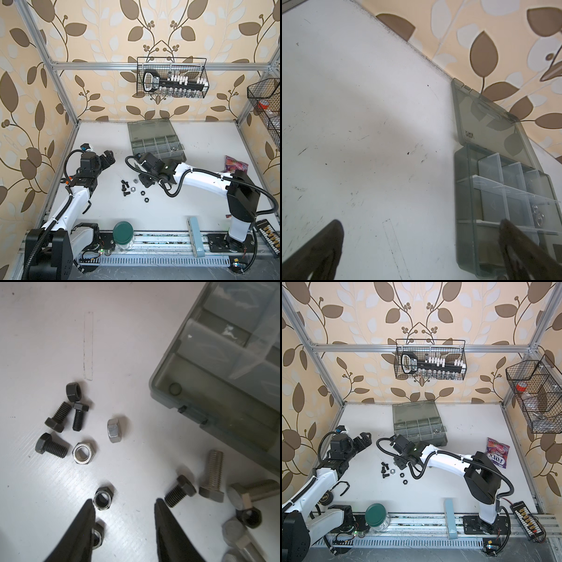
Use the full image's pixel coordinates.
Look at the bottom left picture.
For alignment with the silver screws at (x=211, y=473), what lateral step should the arm take?
[A] right by 10.0 cm [B] left by 10.0 cm
Answer: A
Measured only along the gripper's pointing direction, how far away from the fingertips is the silver screws at (x=211, y=473)?
[A] 3.6 cm [B] 10.1 cm [C] 7.2 cm [D] 5.1 cm
Answer: C
